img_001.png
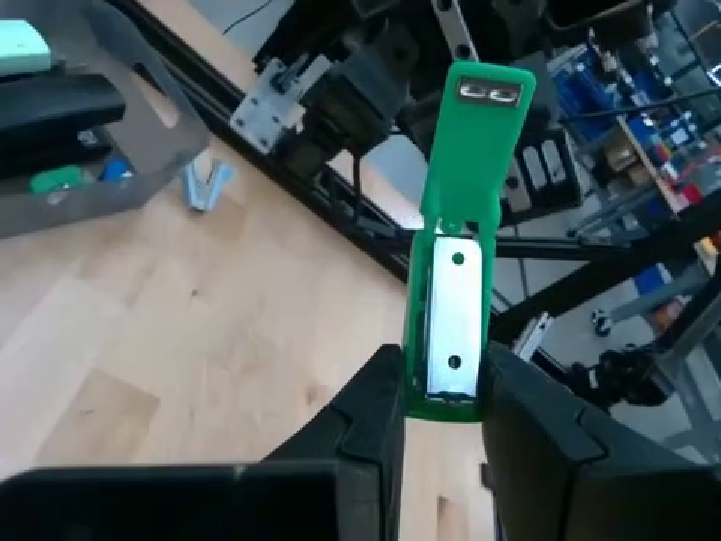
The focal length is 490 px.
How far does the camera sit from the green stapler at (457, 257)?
0.095 meters
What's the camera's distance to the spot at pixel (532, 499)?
0.068 meters
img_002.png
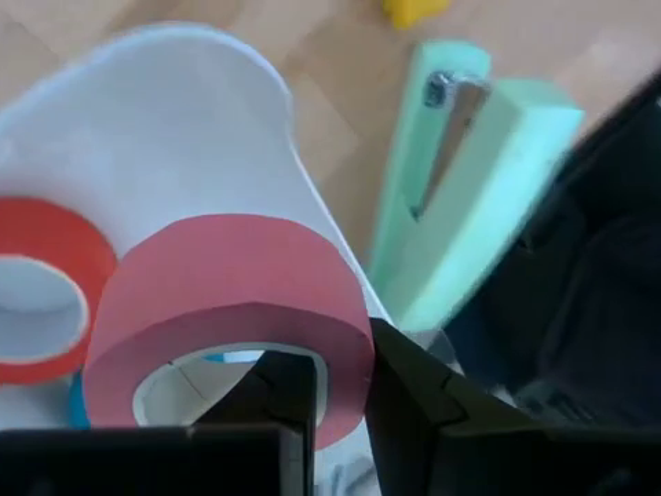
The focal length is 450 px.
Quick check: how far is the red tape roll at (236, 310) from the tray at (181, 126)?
0.094 meters
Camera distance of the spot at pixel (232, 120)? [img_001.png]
0.513 meters
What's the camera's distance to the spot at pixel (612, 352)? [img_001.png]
0.786 meters
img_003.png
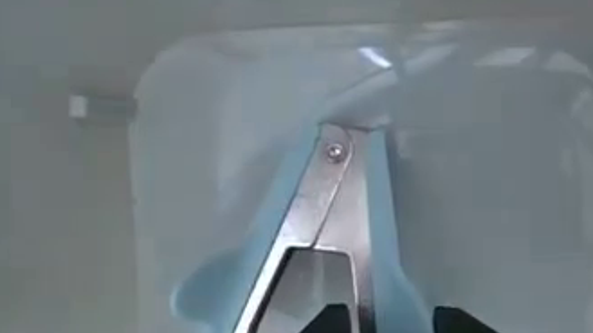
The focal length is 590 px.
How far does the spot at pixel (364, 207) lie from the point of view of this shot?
0.115 meters
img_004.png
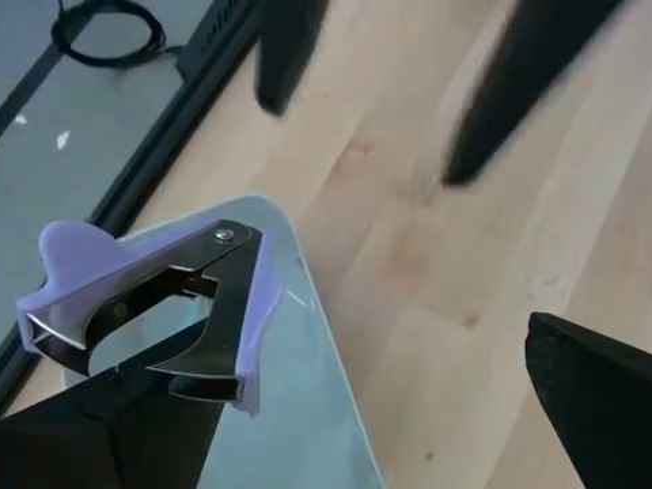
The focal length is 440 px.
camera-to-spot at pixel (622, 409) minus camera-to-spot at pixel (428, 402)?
-0.207 meters
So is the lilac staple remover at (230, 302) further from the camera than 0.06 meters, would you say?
yes
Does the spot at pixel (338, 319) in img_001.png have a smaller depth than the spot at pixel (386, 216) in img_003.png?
no
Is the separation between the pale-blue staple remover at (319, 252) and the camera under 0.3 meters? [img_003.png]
yes
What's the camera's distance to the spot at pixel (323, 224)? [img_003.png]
0.116 meters
